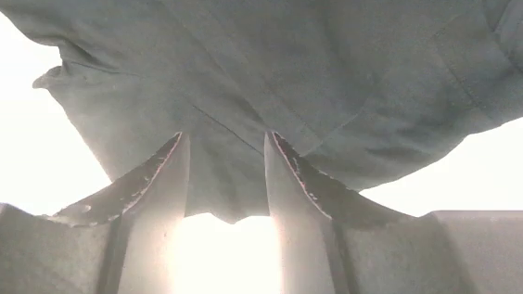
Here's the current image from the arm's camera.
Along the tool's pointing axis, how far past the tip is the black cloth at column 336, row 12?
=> 3.4 inches
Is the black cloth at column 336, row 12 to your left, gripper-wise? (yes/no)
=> no
